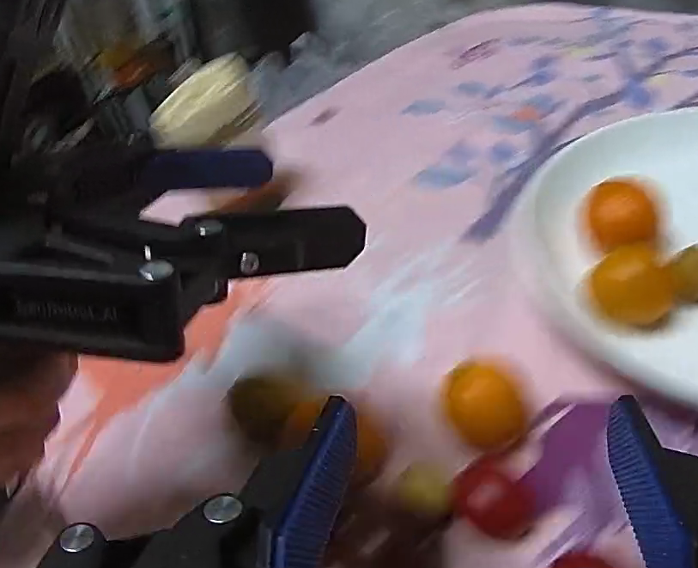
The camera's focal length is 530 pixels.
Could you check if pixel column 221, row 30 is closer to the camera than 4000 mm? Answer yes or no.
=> yes
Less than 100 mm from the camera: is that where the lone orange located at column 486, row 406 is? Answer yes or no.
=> no
